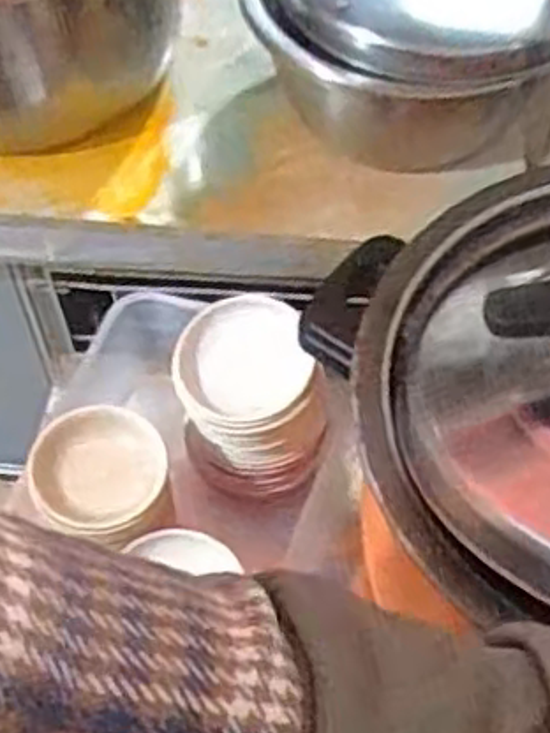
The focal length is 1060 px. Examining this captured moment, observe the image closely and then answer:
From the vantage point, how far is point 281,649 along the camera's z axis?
0.293 m

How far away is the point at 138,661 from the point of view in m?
0.264

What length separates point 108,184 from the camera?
0.889 meters

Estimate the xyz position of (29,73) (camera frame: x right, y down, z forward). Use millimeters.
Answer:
(-193, -228, 867)

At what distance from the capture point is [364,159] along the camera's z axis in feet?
2.737

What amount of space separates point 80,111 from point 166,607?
27.02 inches

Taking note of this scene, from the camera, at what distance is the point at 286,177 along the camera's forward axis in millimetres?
837

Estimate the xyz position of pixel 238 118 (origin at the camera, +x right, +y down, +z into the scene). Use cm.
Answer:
(-2.8, -18.7, 84.2)

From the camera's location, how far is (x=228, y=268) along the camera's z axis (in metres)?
0.859

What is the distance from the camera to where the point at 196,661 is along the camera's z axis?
0.897 feet

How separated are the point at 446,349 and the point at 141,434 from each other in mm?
233

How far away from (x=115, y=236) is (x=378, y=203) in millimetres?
205

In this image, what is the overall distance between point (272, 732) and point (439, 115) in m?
0.611

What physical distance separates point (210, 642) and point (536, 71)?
603mm

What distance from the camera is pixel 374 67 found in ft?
2.601

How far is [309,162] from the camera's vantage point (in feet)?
2.738

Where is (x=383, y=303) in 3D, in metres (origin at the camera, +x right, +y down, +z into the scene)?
(0.063, -0.035, 0.622)
